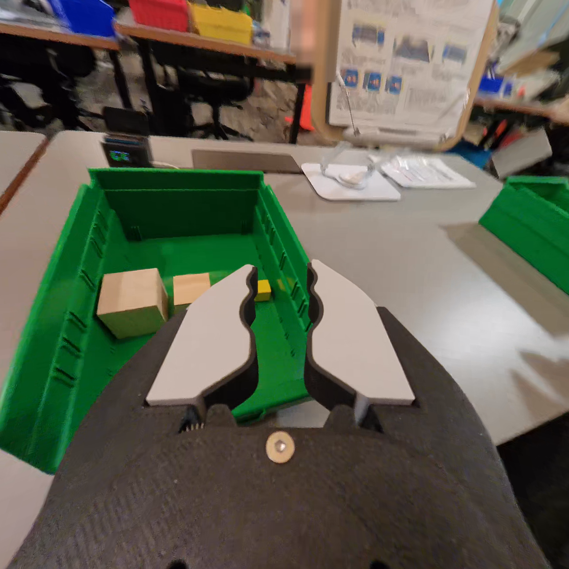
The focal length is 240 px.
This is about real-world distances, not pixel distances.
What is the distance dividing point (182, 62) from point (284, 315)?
1.734 metres

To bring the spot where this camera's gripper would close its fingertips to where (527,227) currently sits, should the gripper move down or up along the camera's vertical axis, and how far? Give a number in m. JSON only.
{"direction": "up", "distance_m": 0.105}

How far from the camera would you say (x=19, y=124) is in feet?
5.486

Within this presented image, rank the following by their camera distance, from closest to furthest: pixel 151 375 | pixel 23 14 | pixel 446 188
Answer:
pixel 151 375, pixel 446 188, pixel 23 14

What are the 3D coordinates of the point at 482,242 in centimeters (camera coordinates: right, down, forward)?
(42.9, -9.1, 51.8)

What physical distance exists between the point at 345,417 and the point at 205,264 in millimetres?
320

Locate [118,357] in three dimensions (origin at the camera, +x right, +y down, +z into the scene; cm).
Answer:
(-17.0, 7.5, 24.5)

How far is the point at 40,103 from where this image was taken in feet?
6.125

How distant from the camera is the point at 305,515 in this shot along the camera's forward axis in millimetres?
41

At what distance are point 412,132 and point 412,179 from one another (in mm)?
255

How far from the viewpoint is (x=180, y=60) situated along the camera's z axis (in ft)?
4.314

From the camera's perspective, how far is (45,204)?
373 millimetres

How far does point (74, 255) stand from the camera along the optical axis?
0.704 ft

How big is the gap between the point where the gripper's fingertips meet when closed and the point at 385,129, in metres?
0.439

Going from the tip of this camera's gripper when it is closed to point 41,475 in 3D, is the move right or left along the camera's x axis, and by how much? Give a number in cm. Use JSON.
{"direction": "left", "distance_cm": 18.7}

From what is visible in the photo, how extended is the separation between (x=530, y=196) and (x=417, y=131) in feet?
0.851

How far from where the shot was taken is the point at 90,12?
110.6 centimetres

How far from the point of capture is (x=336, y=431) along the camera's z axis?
0.052m

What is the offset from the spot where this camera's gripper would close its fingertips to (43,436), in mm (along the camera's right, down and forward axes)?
(-147, 103, 3)

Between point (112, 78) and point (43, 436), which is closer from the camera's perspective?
point (43, 436)

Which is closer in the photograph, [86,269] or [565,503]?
[86,269]

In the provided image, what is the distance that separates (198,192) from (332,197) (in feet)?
1.011

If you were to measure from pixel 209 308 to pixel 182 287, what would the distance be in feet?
0.620

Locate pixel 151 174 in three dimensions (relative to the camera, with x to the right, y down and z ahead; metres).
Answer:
(-0.167, -0.138, 0.300)

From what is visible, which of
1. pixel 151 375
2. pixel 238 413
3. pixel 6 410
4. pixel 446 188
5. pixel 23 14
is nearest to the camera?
pixel 151 375

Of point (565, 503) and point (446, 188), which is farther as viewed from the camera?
point (446, 188)

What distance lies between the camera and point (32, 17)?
3.780ft
